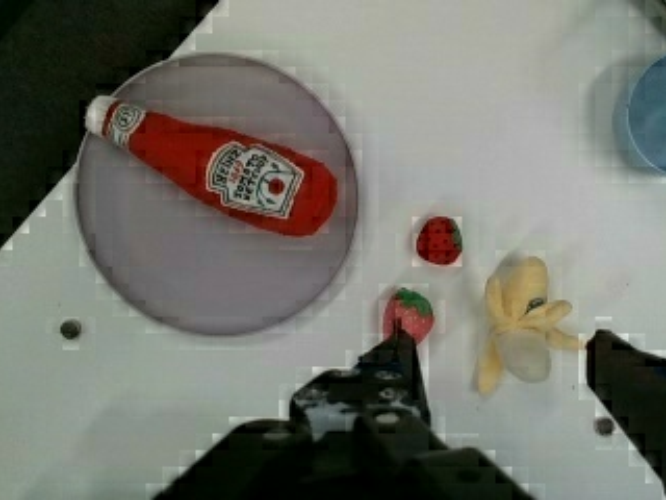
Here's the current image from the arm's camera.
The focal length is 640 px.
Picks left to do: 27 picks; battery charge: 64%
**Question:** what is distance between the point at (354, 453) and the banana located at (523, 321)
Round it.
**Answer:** 18 in

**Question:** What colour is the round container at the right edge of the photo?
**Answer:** The container is blue.

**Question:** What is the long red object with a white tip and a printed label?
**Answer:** It is a soft toy ketchup bottle.

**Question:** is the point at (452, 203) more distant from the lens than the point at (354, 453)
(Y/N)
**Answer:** Y

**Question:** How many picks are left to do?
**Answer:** 27 picks

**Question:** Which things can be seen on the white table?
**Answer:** Plate, toy ketchup bottle, two strawberries, yellow plush toy, round container

